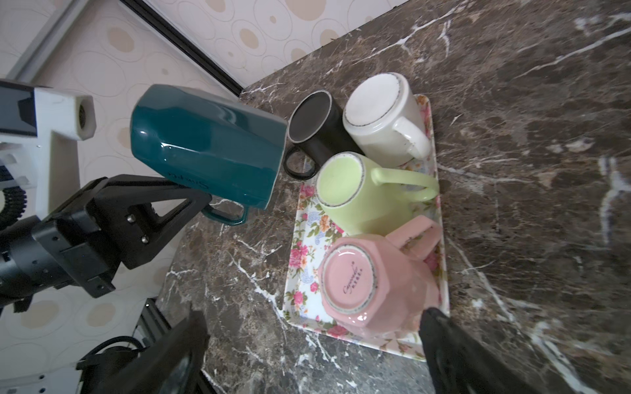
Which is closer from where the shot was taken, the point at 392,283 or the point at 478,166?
the point at 392,283

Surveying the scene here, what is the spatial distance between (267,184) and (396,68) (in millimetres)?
321

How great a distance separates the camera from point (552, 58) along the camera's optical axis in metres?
0.234

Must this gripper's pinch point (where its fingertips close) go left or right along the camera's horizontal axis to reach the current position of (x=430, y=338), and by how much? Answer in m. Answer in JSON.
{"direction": "right", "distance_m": 0.046}

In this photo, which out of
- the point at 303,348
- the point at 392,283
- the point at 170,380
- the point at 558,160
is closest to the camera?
the point at 170,380

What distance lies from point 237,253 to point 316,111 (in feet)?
1.060

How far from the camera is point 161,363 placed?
0.068 metres

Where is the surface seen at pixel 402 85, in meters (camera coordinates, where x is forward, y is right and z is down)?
(0.240, 0.096, -0.112)

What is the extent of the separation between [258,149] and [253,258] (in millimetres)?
301

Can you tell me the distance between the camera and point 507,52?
26.5cm

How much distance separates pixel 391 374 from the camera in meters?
0.224

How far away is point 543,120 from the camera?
0.720 feet

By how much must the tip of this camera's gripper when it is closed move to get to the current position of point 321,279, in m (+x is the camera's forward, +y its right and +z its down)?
(0.082, 0.006, 0.013)

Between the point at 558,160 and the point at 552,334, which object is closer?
the point at 552,334

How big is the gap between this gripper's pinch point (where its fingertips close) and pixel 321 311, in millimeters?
220

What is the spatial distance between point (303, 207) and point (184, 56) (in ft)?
2.268

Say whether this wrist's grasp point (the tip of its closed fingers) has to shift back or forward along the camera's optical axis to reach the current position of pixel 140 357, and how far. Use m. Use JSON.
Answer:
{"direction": "back", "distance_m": 0.028}

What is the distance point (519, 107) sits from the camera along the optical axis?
0.779 ft

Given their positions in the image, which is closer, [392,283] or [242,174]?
[392,283]

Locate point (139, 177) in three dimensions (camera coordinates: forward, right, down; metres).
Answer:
(0.211, -0.167, -0.016)

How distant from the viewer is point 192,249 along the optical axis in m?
0.601

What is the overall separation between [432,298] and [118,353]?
0.527 metres

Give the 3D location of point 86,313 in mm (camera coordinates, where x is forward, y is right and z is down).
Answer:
(574, -593, 288)

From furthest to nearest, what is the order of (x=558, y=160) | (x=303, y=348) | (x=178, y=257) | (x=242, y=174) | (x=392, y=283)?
(x=178, y=257), (x=303, y=348), (x=558, y=160), (x=242, y=174), (x=392, y=283)

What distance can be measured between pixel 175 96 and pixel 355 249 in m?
0.173

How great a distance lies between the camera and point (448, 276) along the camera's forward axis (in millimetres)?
224

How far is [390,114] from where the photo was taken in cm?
23.6
